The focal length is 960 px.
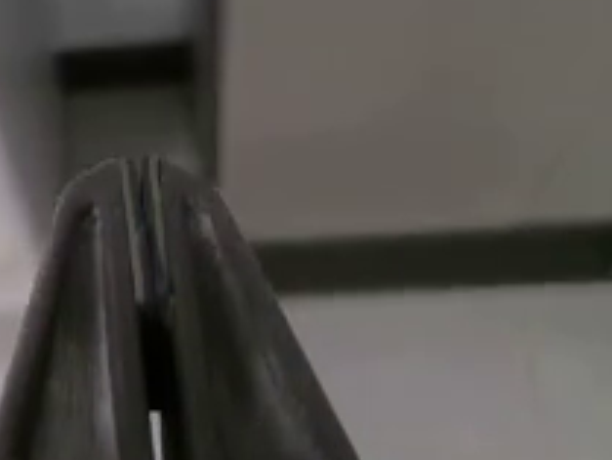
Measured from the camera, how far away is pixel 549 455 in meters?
1.011

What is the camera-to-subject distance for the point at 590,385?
41.11 inches

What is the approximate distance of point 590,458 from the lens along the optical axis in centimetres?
101.6

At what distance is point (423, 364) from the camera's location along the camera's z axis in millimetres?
1027
